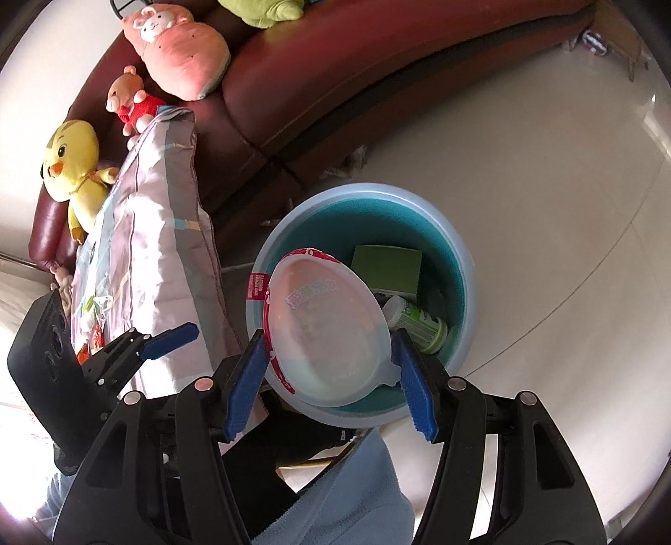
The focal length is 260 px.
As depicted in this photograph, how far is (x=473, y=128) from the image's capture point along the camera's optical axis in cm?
60.8

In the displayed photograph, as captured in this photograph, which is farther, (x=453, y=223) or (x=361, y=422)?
(x=453, y=223)

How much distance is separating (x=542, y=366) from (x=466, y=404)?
609 mm

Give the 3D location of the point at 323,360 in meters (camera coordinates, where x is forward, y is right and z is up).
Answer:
(0.106, -0.003, -0.038)

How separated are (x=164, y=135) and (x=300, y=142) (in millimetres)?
306

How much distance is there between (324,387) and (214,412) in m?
0.052

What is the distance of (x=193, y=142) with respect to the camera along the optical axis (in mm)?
399

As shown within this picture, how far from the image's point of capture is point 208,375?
24.2 cm

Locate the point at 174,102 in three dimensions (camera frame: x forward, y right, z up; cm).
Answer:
(61.8, -53.6, 57.3)

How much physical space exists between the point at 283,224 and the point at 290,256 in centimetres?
17.1

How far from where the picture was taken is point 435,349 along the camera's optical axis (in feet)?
1.022

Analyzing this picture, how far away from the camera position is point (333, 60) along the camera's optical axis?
0.390 meters

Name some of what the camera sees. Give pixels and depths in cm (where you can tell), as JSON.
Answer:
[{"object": "yellow chick toy", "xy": [71, 164]}, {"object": "green-labelled bottle", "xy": [420, 321], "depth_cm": 30.7}, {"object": "egg-shaped plastic package", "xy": [325, 327], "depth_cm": 10.8}]

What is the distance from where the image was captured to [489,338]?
505mm

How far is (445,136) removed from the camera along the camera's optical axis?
0.645 metres

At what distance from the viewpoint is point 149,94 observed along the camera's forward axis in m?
0.554

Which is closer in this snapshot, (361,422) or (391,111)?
(361,422)

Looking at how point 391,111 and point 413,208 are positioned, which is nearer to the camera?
point 413,208
